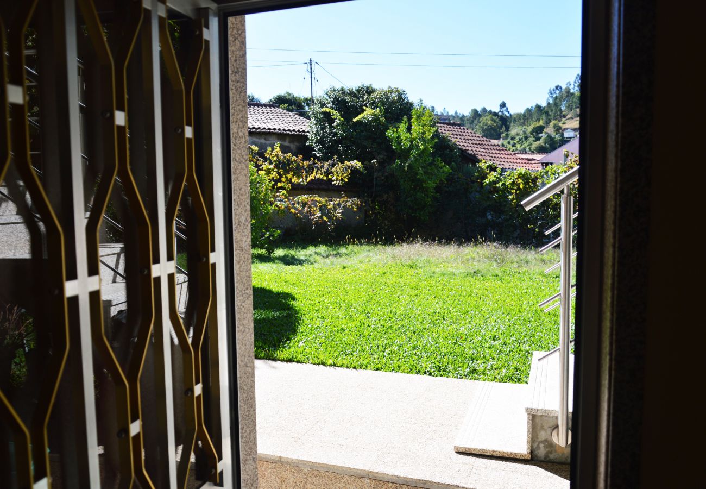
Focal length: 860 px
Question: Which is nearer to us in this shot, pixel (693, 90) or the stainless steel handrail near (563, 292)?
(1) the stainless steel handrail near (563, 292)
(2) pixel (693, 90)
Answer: 2

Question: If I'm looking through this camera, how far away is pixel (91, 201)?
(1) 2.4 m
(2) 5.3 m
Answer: 1

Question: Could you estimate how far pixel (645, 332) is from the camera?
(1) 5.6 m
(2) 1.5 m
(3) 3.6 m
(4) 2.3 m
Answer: 4

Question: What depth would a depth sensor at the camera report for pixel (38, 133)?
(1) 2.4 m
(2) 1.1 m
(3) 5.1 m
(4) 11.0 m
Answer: 1

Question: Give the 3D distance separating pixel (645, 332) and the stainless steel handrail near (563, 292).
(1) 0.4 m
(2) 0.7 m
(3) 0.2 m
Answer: 2

